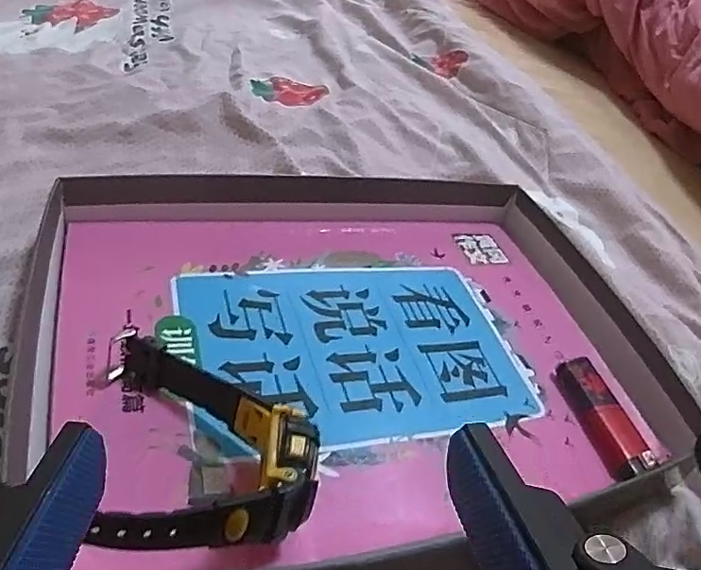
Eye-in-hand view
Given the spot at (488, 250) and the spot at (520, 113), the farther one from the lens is the spot at (520, 113).
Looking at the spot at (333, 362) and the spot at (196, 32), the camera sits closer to the spot at (333, 362).
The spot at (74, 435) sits 10 cm from the camera.
